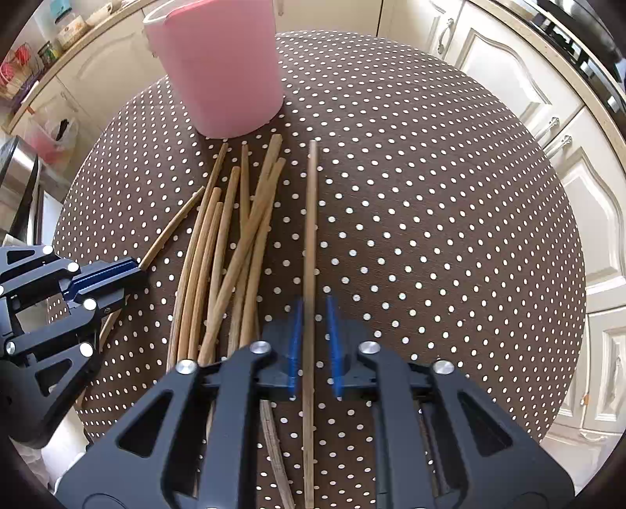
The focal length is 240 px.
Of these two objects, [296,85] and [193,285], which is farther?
[296,85]

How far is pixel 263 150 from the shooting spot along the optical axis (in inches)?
6.31

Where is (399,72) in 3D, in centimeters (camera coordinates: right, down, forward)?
(8.6, -17.2, 19.0)

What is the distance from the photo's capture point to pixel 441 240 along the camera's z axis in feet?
0.459

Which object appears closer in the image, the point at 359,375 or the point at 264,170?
the point at 359,375

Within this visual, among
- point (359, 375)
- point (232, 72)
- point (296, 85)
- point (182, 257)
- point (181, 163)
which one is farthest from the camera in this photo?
point (296, 85)

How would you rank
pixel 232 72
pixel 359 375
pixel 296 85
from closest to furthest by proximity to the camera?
1. pixel 359 375
2. pixel 232 72
3. pixel 296 85

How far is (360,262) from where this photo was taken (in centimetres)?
13.7

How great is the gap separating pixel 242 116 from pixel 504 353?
0.249 metres

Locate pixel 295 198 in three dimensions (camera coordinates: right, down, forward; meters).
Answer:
(-0.012, -0.027, 0.149)

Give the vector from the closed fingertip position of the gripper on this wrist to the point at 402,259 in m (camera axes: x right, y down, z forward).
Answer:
(0.051, -0.026, 0.008)

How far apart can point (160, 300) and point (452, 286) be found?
18.6 cm

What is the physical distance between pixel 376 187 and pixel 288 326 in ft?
0.338

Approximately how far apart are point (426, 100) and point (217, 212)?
0.661ft

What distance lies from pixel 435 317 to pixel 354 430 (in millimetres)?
83

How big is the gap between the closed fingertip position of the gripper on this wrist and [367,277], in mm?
34

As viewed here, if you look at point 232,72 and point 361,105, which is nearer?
point 232,72

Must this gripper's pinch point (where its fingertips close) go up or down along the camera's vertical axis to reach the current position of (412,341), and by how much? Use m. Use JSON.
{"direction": "down", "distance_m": 0.021}

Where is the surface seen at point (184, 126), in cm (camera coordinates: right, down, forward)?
(-11.3, -10.1, 17.2)

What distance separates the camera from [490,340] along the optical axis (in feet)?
0.392

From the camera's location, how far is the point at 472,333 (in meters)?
0.122

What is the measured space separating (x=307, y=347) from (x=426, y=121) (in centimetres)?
19.2

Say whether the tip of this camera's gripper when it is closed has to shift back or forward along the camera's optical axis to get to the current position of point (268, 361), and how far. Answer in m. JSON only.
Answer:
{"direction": "back", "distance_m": 0.056}

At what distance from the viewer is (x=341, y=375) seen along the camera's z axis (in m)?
0.064

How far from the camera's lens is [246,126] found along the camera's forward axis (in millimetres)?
160

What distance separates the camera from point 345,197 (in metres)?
0.149

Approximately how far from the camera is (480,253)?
0.137 meters
